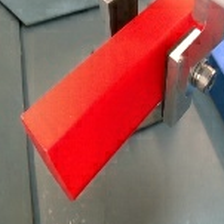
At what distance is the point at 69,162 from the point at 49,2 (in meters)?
0.449

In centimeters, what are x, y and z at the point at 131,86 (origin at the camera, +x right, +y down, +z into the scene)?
(1.0, -1.0, 12.2)

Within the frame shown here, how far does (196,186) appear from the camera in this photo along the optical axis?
28.2 cm

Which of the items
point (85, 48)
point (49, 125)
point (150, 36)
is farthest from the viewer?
point (85, 48)

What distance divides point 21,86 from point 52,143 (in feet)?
1.057

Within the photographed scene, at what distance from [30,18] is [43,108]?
17.00 inches

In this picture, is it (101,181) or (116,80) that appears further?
(101,181)

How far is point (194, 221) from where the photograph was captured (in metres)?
0.260

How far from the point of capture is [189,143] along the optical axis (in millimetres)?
316

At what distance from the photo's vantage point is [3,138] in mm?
317

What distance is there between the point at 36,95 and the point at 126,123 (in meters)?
0.302

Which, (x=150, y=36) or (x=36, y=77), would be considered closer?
(x=150, y=36)

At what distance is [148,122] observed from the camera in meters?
0.337

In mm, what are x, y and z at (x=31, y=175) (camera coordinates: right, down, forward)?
(-107, 65, 320)

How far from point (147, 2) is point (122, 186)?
34.0cm

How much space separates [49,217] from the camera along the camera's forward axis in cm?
28.6

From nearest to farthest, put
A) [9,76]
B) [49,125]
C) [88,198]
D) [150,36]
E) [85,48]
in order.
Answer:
1. [49,125]
2. [150,36]
3. [88,198]
4. [9,76]
5. [85,48]

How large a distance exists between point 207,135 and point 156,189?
98mm

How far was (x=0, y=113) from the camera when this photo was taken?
13.31 inches

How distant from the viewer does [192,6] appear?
13.9 centimetres

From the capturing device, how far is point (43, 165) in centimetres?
32.6

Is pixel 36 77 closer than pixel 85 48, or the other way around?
pixel 36 77

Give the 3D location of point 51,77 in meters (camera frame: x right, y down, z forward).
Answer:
(-0.104, -0.044, 0.417)
